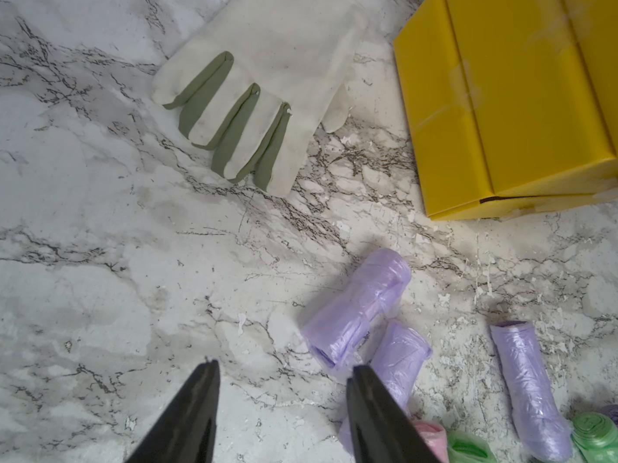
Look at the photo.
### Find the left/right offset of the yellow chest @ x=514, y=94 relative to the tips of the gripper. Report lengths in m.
0.18 to the right

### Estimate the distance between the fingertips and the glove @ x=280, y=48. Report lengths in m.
0.28

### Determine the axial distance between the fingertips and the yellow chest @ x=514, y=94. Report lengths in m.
0.17

